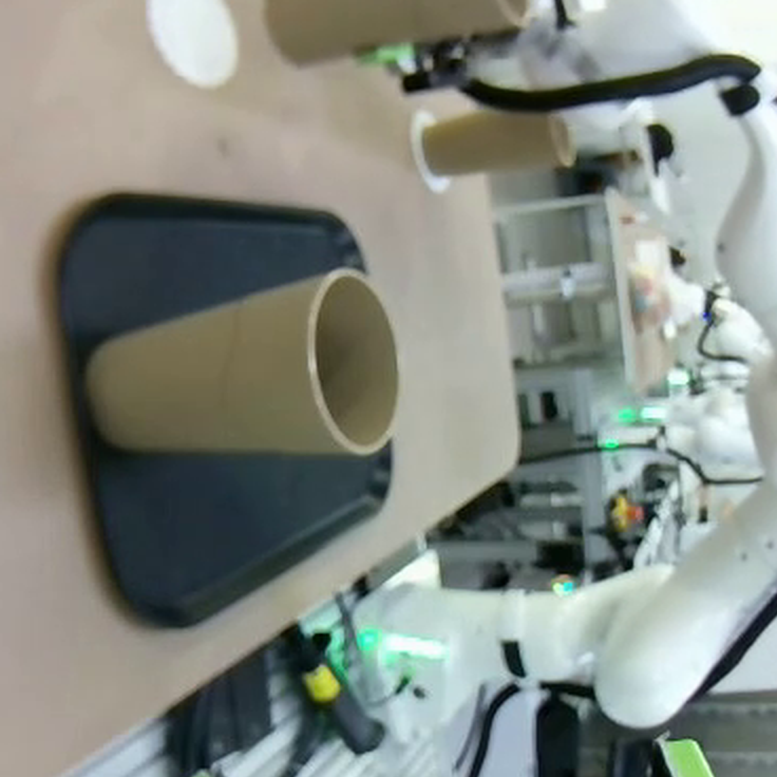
The width across the cup near 286,370 works out to 7.3 centimetres.
The estimate for the length of the cup near 286,370 is 16.6 centimetres.
Of the cup near 286,370 and the black tray, the one nearer the lens is the cup.
The estimated distance from the cup near 286,370 to the black tray near 201,528 is 19.6 centimetres.
